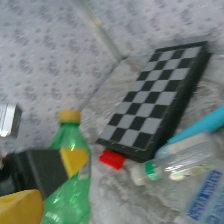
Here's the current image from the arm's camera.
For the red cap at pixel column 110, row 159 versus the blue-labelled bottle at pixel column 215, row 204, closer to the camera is the blue-labelled bottle.
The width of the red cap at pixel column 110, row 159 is 3cm.
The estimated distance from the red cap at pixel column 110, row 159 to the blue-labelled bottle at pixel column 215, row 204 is 27cm.
